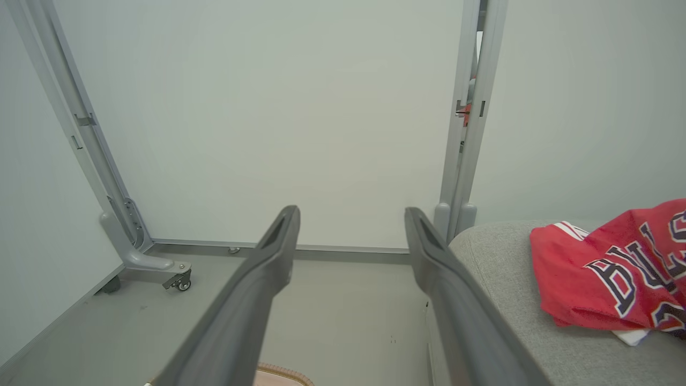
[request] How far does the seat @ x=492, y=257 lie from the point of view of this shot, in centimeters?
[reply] I'd estimate 36.3cm.
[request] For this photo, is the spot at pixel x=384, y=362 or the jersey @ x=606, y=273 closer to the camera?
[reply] The jersey @ x=606, y=273 is the nearer one.
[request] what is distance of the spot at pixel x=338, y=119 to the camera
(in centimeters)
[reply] The camera is 63.9cm from the spot at pixel x=338, y=119.
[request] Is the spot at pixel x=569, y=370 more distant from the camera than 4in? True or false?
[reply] true
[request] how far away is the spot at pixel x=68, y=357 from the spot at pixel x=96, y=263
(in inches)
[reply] Just about 9.1in.
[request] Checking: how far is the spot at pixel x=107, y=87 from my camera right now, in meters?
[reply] 0.666m from the camera.
